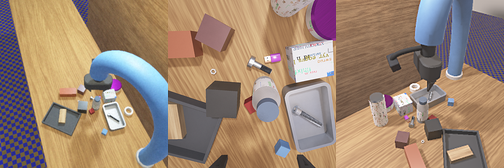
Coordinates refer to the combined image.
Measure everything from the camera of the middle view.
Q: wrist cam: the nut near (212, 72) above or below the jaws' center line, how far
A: 28 millimeters up
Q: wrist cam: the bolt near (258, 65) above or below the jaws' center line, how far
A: 43 millimeters up
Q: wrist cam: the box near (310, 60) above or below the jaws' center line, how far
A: 57 millimeters up
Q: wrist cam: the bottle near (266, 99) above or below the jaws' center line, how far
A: 13 millimeters up
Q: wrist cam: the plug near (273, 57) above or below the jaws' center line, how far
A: 55 millimeters up
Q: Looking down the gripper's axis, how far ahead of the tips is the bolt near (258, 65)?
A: 166 millimeters
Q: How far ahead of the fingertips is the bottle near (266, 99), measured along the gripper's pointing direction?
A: 82 millimeters
